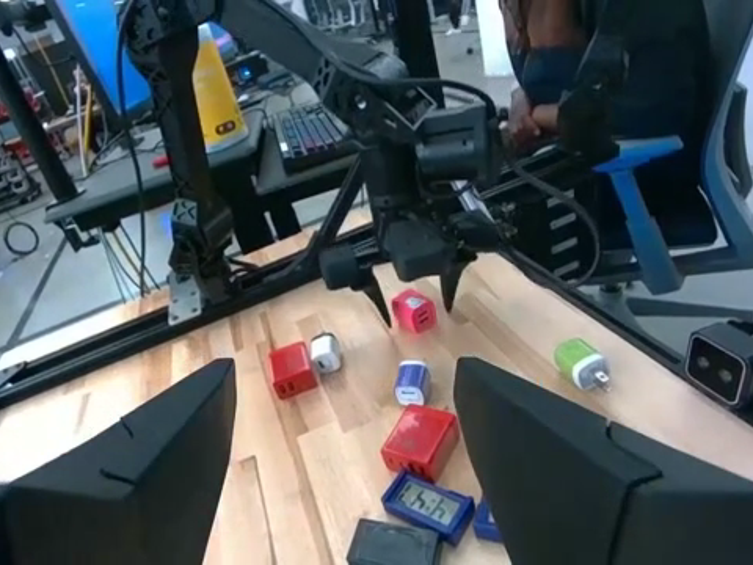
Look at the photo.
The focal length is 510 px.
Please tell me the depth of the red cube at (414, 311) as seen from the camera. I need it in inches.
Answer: roughly 22.1 in
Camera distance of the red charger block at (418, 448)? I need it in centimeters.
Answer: roughly 41.0 cm
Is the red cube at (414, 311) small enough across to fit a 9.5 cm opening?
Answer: yes
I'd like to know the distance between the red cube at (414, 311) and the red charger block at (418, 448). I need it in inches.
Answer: roughly 7.4 in
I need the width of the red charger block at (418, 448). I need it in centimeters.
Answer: roughly 4.9 cm
